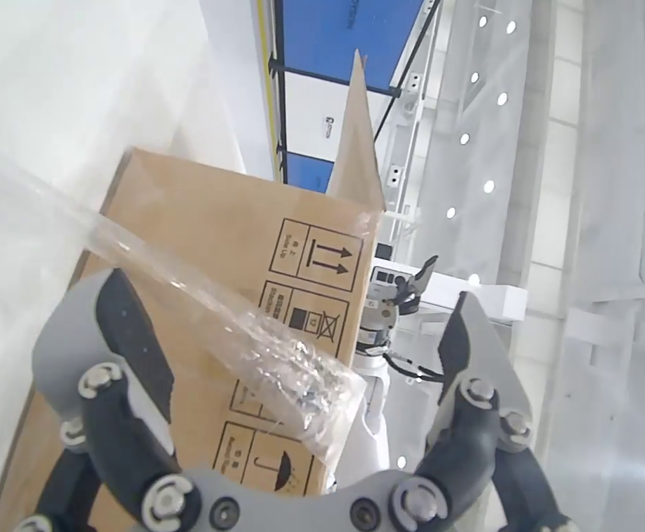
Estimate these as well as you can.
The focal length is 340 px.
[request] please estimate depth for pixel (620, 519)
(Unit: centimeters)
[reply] The depth is 368.8 cm.
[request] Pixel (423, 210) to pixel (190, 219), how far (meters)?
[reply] Close to 7.618 m.
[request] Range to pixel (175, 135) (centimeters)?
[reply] Roughly 25.2 cm.
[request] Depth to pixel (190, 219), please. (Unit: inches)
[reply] Approximately 7.4 in.
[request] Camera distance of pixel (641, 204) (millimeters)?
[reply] Somewhere near 4616 mm.
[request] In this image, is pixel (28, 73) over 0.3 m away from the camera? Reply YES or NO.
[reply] NO
